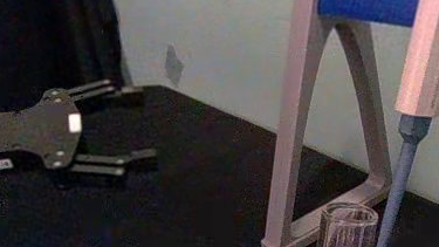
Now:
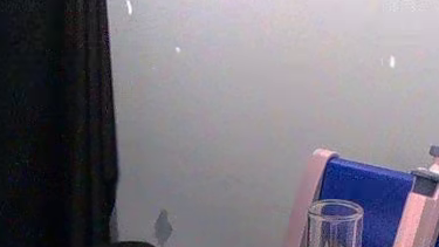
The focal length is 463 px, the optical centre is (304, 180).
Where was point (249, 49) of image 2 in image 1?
out of view
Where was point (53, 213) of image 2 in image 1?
[59, 66]
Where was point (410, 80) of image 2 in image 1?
out of view
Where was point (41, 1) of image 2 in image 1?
out of view
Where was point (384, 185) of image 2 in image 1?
out of view
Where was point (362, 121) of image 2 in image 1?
out of view
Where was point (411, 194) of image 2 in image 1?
out of view
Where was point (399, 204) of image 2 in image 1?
out of view
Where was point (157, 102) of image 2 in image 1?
out of view
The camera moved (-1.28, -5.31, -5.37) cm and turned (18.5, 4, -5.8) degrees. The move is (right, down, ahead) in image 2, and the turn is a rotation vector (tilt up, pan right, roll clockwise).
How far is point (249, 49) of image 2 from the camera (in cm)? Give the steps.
In image 1: out of view, so can't triangulate
Depth ≈ 63.9 cm
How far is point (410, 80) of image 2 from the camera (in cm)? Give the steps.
In image 1: out of view, so can't triangulate
Depth ≈ 46.4 cm
